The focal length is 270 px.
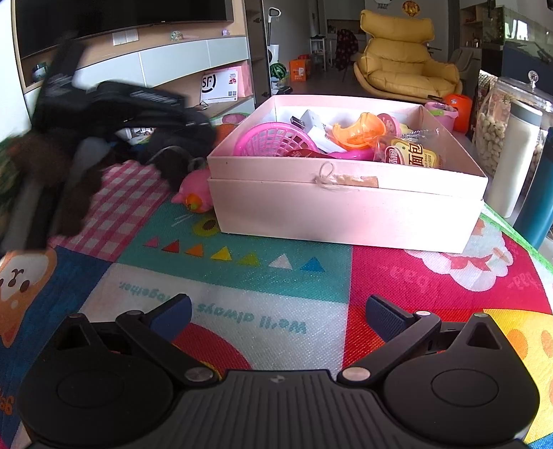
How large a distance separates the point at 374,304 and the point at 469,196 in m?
0.106

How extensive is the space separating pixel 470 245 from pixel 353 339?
0.135 metres

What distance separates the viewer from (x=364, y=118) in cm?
26.3

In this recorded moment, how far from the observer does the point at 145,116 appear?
167 millimetres

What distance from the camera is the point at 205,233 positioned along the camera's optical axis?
0.726ft

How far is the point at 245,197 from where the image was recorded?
0.622 feet

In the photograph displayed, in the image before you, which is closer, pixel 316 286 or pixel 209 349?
pixel 209 349

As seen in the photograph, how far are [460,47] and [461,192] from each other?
495.8cm

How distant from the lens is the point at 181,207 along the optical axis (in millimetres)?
256

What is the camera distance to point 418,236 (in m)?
0.174

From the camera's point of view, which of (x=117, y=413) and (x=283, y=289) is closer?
(x=117, y=413)

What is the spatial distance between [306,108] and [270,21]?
115.17 inches

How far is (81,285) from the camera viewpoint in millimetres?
182

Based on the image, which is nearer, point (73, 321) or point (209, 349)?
point (73, 321)

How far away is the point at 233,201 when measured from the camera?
194mm

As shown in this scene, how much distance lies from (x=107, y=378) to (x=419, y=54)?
242.0cm

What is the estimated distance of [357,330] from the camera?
0.460 ft

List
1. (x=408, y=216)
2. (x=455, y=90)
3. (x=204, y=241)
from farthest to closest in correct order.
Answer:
(x=455, y=90)
(x=204, y=241)
(x=408, y=216)

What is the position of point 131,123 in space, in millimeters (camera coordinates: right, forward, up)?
(-108, 167, 76)

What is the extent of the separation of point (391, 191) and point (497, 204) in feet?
1.373

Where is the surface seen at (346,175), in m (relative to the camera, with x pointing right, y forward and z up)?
(0.044, 0.162, 0.031)

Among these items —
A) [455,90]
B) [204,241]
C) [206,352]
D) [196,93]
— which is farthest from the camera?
[196,93]

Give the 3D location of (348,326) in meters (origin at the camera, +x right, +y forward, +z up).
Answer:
(0.042, 0.143, -0.059)
